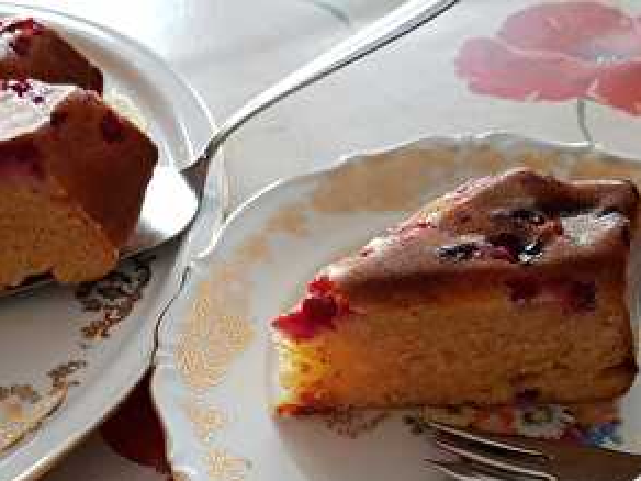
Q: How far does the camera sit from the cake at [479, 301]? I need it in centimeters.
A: 41.0cm
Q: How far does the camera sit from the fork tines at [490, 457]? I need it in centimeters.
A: 40.2cm
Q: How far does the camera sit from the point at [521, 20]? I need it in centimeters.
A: 56.2cm
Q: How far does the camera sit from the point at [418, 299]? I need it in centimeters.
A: 41.2cm
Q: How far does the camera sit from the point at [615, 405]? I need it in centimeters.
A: 41.9cm
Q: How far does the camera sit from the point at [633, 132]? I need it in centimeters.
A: 50.7cm
